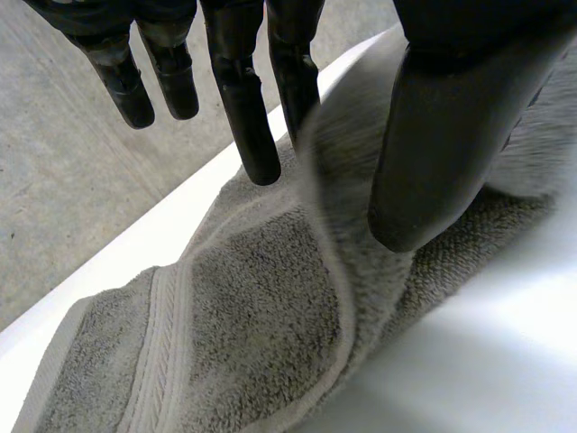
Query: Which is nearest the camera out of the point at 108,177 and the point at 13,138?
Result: the point at 13,138
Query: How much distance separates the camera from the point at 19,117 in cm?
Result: roughly 52.9 cm
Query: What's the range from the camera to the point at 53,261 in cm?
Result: roughly 56.1 cm
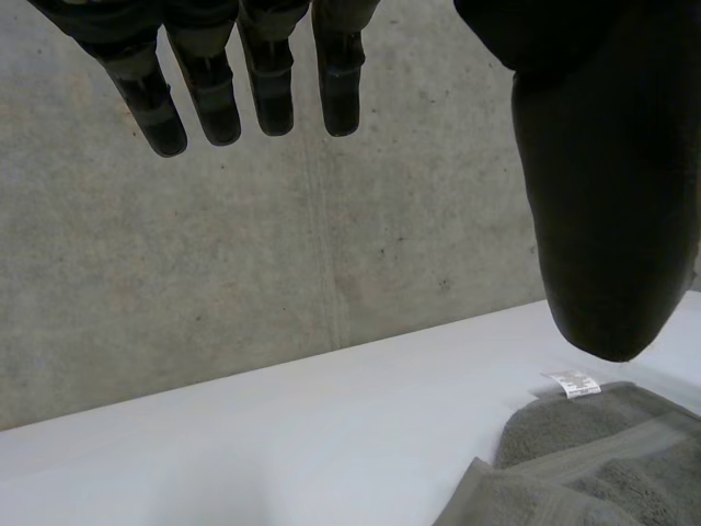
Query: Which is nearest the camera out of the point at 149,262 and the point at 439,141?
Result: the point at 149,262
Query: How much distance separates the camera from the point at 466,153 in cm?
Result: roughly 75.7 cm
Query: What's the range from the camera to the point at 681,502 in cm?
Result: roughly 30.8 cm
